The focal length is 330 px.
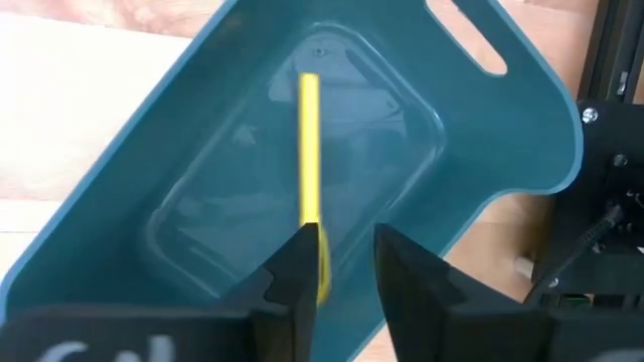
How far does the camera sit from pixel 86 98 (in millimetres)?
168

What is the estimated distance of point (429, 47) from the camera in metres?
0.159

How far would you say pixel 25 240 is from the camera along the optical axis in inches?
7.03

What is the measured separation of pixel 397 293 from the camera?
0.087 meters

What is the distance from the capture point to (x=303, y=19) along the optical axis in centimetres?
17.1

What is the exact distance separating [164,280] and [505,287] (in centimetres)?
22.9

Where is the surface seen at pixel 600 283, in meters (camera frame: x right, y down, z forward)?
(0.180, 0.066, 0.209)

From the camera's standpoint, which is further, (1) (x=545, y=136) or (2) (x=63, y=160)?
(2) (x=63, y=160)

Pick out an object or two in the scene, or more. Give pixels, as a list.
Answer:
- yellow marker (310, 151)

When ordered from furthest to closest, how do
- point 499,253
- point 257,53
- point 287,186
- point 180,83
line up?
point 499,253
point 287,186
point 257,53
point 180,83

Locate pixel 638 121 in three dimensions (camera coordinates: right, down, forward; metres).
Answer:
(0.187, -0.035, 0.191)

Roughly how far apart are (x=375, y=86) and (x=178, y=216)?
0.135 m

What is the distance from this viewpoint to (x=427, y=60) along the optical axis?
16.7cm

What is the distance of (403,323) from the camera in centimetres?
8.3

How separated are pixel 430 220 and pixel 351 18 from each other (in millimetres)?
117

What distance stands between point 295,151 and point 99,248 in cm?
10.6

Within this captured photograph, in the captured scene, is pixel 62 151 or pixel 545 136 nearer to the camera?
pixel 545 136

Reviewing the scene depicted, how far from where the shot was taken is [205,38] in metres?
0.099
